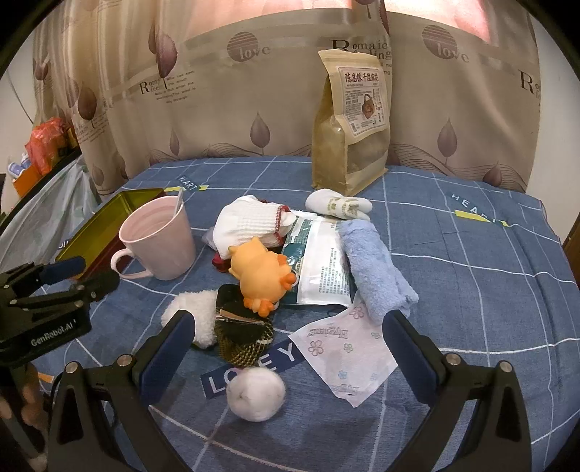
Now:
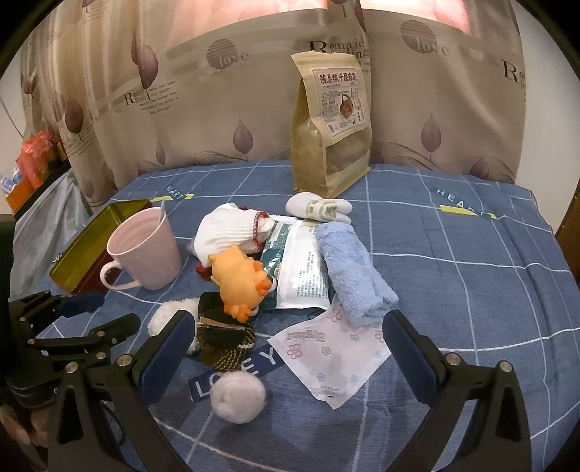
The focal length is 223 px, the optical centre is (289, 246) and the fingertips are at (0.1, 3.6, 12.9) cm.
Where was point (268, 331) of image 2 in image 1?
[287, 327]
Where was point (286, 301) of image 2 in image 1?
[307, 296]
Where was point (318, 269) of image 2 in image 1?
[340, 265]
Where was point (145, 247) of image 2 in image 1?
[161, 235]
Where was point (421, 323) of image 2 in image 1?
[438, 324]
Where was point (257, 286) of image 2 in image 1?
[281, 280]
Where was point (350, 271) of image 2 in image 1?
[375, 268]
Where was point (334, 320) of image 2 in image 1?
[356, 317]
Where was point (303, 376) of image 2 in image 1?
[324, 373]
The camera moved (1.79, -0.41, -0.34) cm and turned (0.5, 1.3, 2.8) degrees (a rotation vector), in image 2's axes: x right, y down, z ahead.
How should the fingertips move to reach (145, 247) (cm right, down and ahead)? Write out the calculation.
Same point in image 1: (161, 235)
Lens distortion: too large to triangulate
Estimated depth ≈ 21.7 cm
Right of the camera ≈ -16.4 cm
Down from the camera ≈ 0.1 cm
From the fingertips = (right, down, depth) − fingertips = (-16.4, 0.1, 21.7) − (0.1, 3.6, 12.9) = (-16.5, -3.5, 8.8) cm
Is that point where the fingertips would close? no
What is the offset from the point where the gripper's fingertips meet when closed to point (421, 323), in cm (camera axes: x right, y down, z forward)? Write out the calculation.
Same point in image 1: (438, 324)
Lens distortion: too large to triangulate
Estimated depth ≈ 18.7 cm
Right of the camera ≈ 13.4 cm
Down from the camera ≈ 7.8 cm
From the fingertips = (right, down, depth) − fingertips = (13.4, 7.8, 18.7) − (0.1, 3.6, 12.9) = (13.3, 4.2, 5.8) cm
Is that point where the fingertips would close? no
